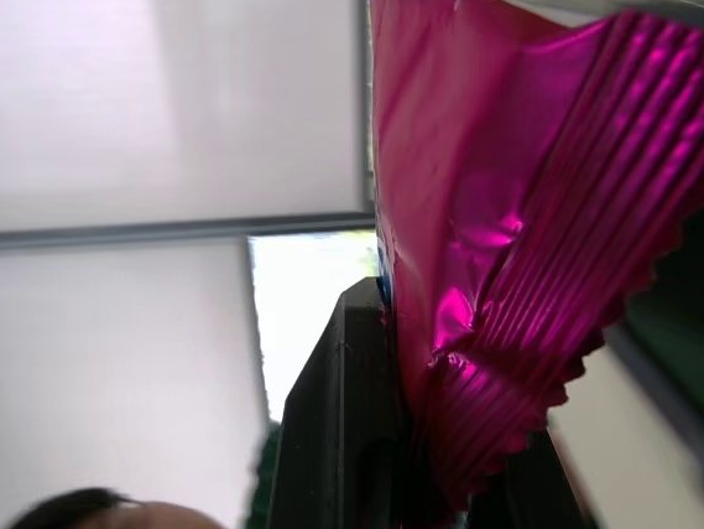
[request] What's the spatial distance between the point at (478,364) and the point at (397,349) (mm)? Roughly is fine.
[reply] approximately 13 mm
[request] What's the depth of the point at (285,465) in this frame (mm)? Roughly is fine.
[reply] approximately 60 mm
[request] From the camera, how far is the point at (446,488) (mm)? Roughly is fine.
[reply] approximately 61 mm
